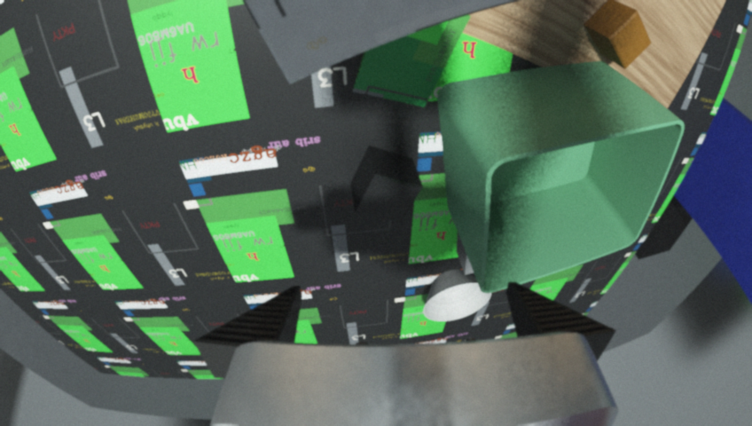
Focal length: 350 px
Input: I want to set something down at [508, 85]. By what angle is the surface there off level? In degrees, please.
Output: about 90°
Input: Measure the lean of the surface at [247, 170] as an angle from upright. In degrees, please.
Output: about 90°
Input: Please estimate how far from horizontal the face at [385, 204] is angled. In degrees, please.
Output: about 0°
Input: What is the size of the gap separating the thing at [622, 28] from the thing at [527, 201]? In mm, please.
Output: about 8 mm
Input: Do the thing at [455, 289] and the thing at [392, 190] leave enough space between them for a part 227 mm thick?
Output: no
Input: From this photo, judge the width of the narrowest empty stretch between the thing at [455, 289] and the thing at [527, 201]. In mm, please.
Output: about 81 mm
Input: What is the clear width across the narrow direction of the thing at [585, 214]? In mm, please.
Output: about 132 mm
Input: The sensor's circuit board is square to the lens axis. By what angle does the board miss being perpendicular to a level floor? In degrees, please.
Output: about 45°
